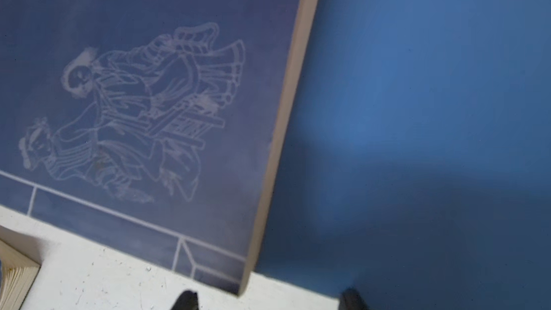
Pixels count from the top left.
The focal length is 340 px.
Is the blue board at pixel column 514, row 175 offset to the right relative to the end effector? Answer yes or no.
Answer:
yes
Which lateral direction should the cover at pixel column 55, row 48 be displaced in so that it is horizontally centred in the frame, the camera remaining stationary?
Answer:
right
with the blue board at pixel column 514, row 175 as reference, is the cover at pixel column 55, row 48 up or down in the image
Answer:
up
